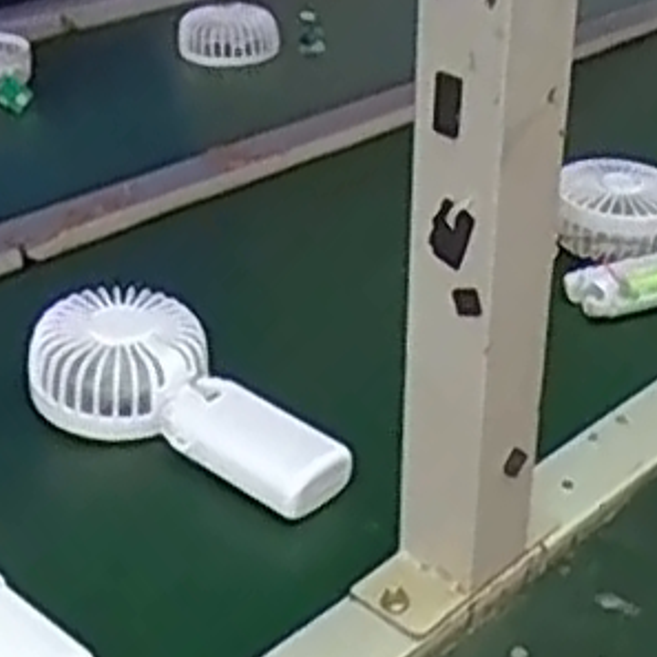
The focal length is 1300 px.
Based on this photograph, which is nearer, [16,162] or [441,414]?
[441,414]

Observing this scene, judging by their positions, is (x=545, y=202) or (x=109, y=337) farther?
(x=109, y=337)

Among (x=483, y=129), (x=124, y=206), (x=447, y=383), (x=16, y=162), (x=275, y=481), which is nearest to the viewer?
(x=483, y=129)

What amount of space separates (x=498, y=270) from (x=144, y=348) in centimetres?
24.2

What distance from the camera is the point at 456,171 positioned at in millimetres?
458

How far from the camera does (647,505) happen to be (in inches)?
23.62

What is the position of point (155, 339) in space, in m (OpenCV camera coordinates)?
(-0.085, 0.005, 0.658)

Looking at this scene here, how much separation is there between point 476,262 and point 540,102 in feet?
0.202

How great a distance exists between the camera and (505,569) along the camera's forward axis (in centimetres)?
55.5

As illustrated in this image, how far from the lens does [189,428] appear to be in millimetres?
628

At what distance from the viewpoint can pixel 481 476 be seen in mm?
512

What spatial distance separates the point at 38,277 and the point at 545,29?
0.460 m

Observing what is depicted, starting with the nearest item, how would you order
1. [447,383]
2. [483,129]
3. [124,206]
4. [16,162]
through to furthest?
1. [483,129]
2. [447,383]
3. [124,206]
4. [16,162]

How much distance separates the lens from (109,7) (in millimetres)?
1288

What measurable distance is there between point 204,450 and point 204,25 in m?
0.621

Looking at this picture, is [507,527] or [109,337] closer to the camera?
[507,527]

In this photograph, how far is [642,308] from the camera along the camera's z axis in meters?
0.766

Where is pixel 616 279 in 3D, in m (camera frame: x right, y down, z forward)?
(0.175, -0.030, 0.782)

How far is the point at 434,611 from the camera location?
532 mm

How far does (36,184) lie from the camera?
1150mm

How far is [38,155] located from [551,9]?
78.0 centimetres

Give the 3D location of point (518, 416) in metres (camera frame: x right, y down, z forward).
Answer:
(0.075, 0.035, 0.513)

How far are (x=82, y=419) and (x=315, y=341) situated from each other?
0.247 m
